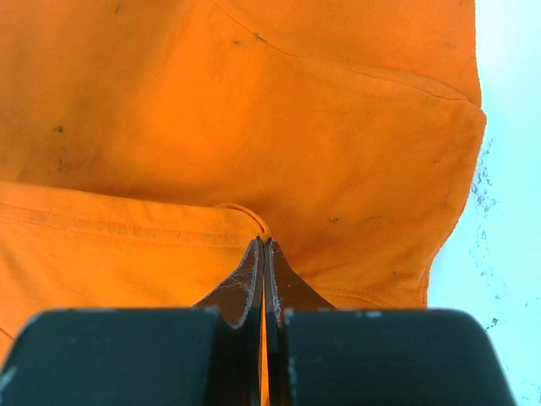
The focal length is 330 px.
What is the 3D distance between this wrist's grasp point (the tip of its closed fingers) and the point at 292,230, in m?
0.032

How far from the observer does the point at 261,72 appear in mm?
179

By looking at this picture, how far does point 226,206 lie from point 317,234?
0.050 metres

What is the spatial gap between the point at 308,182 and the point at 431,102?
0.232 ft

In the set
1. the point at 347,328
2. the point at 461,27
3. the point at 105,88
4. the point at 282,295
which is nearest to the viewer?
the point at 347,328

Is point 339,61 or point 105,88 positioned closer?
point 339,61

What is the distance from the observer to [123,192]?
7.57 inches

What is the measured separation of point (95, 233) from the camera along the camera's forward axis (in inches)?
7.20

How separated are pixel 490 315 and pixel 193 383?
0.637 feet

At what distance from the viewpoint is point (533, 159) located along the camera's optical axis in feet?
0.546

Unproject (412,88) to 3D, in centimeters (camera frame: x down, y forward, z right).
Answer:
(-5.6, 15.9, 7.0)

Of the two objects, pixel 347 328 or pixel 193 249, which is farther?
pixel 193 249

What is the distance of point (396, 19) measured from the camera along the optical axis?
0.169 meters

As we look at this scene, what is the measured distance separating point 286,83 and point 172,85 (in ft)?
0.210

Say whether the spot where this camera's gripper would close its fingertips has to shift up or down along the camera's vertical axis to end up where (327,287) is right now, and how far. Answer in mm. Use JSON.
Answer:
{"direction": "down", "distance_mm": 22}

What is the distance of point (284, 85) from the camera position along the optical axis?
17.8 centimetres

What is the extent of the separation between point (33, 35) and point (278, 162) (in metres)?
0.167

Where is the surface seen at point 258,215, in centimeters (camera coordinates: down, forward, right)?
(0.6, 18.0, -0.6)

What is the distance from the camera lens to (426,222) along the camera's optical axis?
0.157m

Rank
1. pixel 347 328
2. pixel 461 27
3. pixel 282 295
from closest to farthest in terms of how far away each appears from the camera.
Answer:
pixel 347 328 < pixel 282 295 < pixel 461 27

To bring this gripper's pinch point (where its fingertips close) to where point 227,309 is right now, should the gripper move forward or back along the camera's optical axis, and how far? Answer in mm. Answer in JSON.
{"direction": "back", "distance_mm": 72}

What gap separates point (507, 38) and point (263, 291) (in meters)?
0.178

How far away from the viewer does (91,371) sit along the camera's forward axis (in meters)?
0.030

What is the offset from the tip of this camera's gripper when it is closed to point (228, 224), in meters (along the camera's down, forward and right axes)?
(-0.010, 0.020, -0.019)

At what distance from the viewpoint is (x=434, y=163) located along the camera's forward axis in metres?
0.162

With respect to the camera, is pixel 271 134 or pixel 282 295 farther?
pixel 271 134

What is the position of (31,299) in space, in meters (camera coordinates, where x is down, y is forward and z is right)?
(0.057, 0.195, -0.141)
